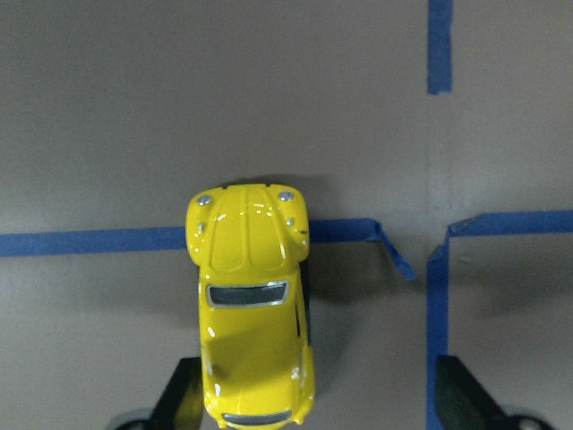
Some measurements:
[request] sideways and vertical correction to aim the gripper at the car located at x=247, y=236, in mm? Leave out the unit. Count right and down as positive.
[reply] -28, -50
